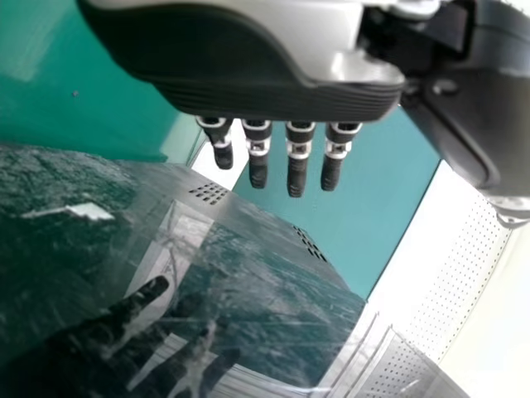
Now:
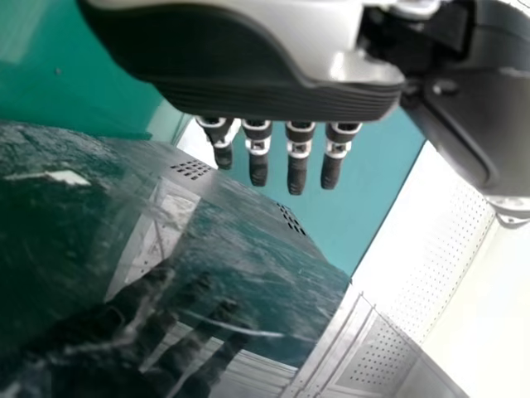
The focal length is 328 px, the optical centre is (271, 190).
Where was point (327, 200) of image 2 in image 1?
[342, 222]
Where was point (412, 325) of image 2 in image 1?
[427, 347]
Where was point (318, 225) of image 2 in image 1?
[333, 247]
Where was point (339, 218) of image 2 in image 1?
[354, 240]
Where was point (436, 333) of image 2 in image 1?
[450, 355]
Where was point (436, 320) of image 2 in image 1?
[450, 342]
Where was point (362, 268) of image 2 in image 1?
[376, 290]
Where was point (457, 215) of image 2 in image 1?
[472, 235]
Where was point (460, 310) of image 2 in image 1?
[474, 332]
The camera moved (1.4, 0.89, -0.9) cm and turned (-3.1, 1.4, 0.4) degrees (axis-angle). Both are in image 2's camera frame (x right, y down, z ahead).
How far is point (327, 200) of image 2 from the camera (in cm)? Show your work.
Match in image 1: (342, 222)
Lens distortion: small
Corrected for the turn = (342, 222) rotated by (3.1, -1.4, -0.4) degrees = (334, 204)
Shift in x = 334 - 327 = 7 px, too small to triangulate
Depth ≈ 70.0 cm
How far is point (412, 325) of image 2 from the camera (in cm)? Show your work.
Match in image 1: (427, 347)
Lens distortion: too large to triangulate
Depth ≈ 72.0 cm
